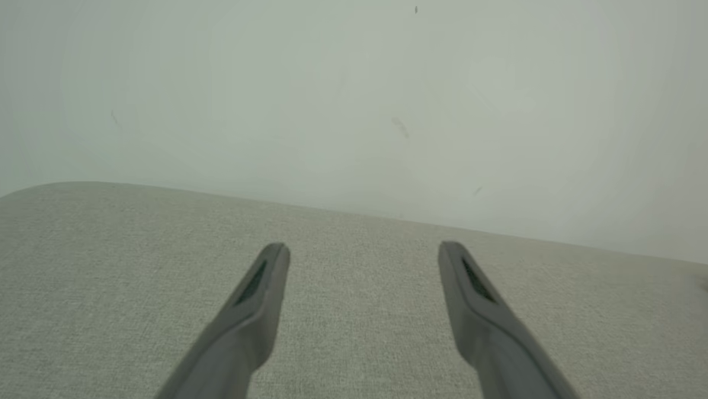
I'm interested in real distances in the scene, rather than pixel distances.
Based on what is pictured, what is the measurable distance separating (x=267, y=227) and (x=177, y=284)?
0.365ft

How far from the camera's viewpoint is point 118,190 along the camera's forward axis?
1.310 feet

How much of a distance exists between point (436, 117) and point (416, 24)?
0.141 metres

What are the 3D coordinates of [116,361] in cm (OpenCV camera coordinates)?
(-13.7, 9.3, 21.3)

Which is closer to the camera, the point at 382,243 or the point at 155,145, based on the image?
the point at 382,243

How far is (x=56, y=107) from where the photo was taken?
0.524 m

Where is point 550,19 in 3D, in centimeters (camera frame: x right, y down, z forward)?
(28.5, -26.2, 53.8)

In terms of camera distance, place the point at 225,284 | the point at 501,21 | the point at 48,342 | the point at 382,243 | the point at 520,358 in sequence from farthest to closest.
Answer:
the point at 501,21
the point at 382,243
the point at 225,284
the point at 48,342
the point at 520,358

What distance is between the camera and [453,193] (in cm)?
65.2

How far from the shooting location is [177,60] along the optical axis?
0.511 m

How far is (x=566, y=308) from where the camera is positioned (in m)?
0.329

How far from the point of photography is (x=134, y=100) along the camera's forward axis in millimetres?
530

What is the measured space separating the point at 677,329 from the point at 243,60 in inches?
22.80

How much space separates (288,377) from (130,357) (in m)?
0.092

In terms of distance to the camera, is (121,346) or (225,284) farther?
(225,284)

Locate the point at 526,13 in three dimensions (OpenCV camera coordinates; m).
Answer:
(0.247, -0.267, 0.531)

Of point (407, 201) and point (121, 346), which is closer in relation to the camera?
point (121, 346)

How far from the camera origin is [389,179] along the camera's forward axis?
0.626 m

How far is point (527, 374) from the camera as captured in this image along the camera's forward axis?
6.5cm

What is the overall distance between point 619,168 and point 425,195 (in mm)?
352

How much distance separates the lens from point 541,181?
658 millimetres

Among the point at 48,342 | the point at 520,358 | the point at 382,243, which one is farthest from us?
the point at 382,243

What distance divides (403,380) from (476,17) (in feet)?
1.620
